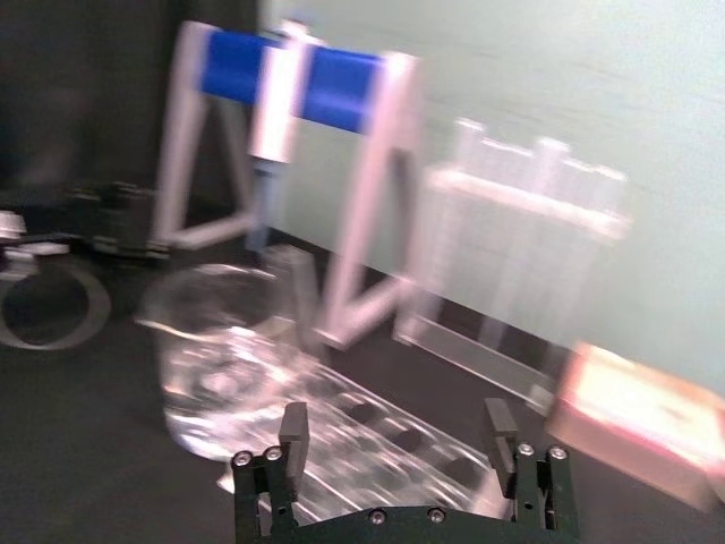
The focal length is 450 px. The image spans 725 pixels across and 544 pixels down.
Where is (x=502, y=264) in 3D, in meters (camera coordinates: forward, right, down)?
(0.839, 0.264, -0.015)

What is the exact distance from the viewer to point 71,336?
43.2 cm

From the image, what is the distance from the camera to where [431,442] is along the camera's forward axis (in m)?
0.371

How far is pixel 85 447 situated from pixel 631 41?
31.10 inches

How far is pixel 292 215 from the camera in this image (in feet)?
3.597

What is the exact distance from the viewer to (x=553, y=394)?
1.392 feet

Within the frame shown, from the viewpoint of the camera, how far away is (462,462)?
1.172ft

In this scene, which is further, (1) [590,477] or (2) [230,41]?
(2) [230,41]

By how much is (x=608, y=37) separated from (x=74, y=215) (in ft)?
2.328

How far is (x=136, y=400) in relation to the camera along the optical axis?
1.227 feet

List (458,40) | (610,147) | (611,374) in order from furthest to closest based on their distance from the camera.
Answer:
1. (458,40)
2. (610,147)
3. (611,374)

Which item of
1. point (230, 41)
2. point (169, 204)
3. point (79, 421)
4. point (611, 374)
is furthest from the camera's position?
point (169, 204)

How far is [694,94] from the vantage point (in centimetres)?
58.9

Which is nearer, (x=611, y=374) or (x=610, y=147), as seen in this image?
(x=611, y=374)

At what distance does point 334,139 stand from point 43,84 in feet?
1.679

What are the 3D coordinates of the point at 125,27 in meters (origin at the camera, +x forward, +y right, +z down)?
(0.758, -0.406, -0.420)

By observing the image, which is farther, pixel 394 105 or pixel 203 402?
pixel 394 105

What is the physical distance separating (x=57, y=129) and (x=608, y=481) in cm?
92.2

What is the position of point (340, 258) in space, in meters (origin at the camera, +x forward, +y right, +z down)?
(0.443, -0.021, -0.014)

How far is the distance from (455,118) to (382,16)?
0.224 m

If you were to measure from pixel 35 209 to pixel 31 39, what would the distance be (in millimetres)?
473

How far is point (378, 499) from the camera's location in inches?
12.79

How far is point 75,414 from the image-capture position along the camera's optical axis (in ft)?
1.170
